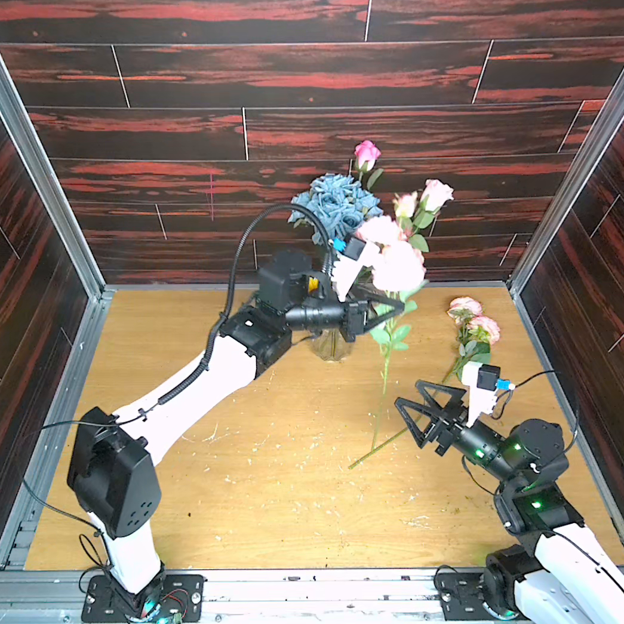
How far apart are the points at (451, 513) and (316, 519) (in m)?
0.261
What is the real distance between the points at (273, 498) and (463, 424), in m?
0.415
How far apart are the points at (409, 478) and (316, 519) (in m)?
0.210
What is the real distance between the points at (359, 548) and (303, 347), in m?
0.466
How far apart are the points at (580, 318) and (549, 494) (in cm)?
54.7
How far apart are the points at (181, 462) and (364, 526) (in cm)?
38.9
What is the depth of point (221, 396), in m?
0.555
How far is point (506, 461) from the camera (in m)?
0.607
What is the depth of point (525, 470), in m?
0.582
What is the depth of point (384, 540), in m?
0.820
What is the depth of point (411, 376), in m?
1.082
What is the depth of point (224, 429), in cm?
95.7
